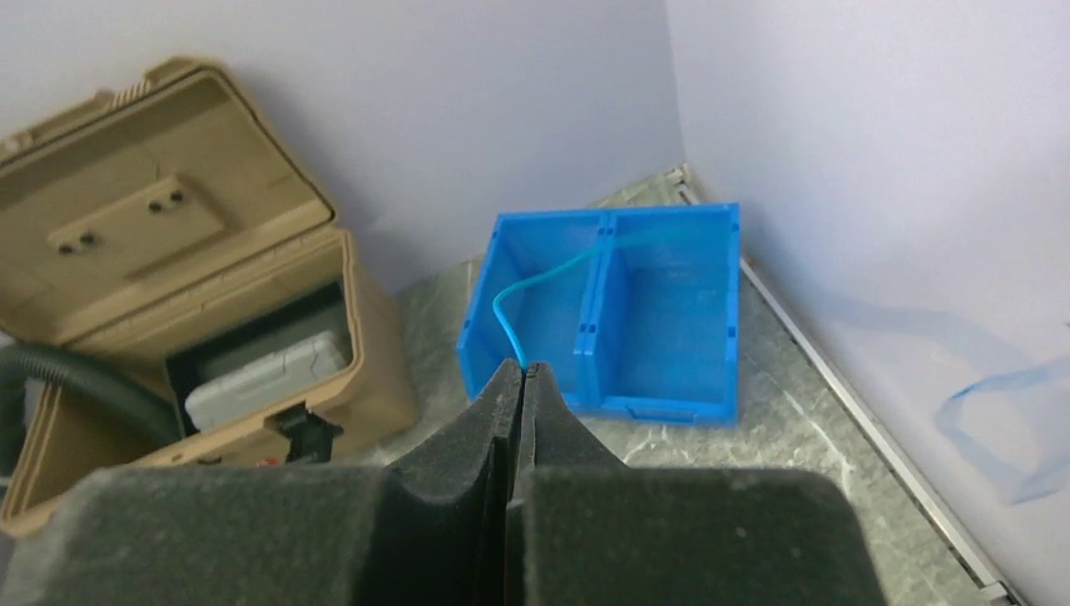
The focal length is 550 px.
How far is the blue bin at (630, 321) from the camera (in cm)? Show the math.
Real size ~ 24.7 cm
Edges: (596, 415), (601, 209)
Size in the image = sqrt((601 - 596)**2 + (415 - 209)**2) = 206 px
Depth = focal length * real size / size in the image = 550 * 24.7 / 206 = 65.9 cm
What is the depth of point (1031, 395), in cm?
36.8
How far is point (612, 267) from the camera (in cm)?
64.9
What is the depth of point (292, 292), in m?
0.735
